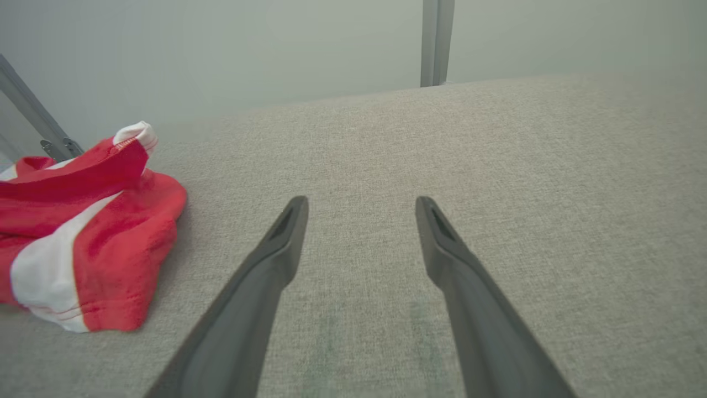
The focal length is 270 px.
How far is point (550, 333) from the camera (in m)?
0.12
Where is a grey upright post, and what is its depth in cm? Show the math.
Position in the image: (437, 41)
Endpoints: (421, 43), (450, 44)
Size in pixels = √((450 − 421)² + (44 − 43)²) = 29 px
Real size ≈ 5.9 cm
Distance = focal length × real size ÷ size in pixels = 270 × 5.9 ÷ 29 = 54.9 cm
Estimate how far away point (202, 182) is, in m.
0.24
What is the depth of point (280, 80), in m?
0.58
